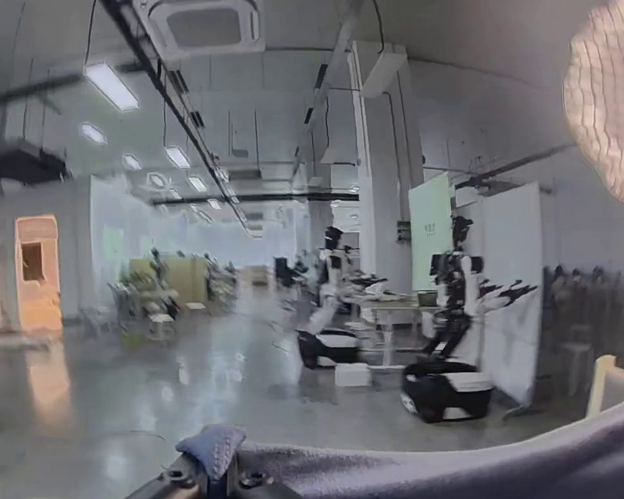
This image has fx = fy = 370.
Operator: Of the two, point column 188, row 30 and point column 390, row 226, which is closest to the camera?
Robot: Point column 188, row 30
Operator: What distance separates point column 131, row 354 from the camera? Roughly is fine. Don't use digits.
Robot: Four hundred twenty-six centimetres
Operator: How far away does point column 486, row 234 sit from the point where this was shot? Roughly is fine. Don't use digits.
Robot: Three hundred forty-one centimetres
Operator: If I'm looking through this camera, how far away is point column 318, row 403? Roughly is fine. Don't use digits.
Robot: Two hundred ninety-seven centimetres
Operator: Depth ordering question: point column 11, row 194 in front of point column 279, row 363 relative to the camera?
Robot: No
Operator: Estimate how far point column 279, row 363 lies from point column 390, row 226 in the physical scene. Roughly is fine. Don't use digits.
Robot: Three hundred four centimetres
